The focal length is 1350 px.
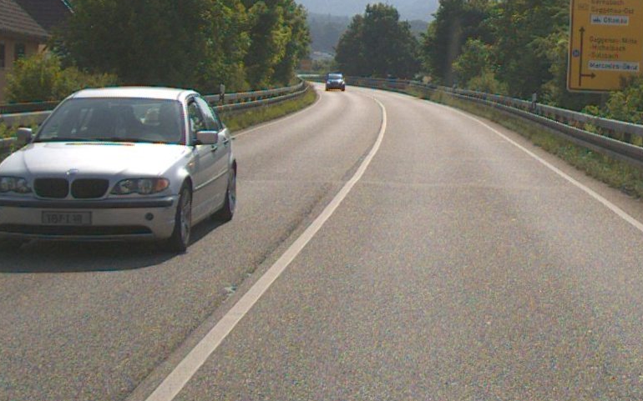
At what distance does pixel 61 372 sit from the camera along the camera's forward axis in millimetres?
7440

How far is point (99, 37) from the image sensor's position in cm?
3646

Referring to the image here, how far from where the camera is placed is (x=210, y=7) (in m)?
37.0

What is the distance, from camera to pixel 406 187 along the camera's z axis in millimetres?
19583

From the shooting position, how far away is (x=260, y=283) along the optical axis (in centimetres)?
1041

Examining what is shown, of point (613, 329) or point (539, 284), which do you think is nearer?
point (613, 329)

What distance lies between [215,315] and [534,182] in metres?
12.8

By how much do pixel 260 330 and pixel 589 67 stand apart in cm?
3174

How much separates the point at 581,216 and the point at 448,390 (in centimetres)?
932

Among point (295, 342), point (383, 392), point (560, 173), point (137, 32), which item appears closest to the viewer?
point (383, 392)

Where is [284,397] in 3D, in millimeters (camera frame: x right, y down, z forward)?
(-175, 914, 6785)

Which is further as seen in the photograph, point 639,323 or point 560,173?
point 560,173

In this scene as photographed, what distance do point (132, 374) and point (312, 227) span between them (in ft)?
23.6

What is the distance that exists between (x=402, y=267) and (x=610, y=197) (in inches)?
300

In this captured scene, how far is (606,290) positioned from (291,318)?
2.63 metres

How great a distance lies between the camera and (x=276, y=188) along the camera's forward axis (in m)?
19.3

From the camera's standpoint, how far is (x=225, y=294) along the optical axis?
10011 millimetres

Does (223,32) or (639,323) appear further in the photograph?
(223,32)

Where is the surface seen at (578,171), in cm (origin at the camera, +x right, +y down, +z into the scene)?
(464, -48, 2417)

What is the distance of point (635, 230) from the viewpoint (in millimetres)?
14126

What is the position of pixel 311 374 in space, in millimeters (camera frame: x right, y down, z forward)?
(-43, 867, 7239)

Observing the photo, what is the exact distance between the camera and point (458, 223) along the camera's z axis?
48.7ft

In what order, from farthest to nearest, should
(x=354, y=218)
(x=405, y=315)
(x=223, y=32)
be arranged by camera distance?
(x=223, y=32), (x=354, y=218), (x=405, y=315)
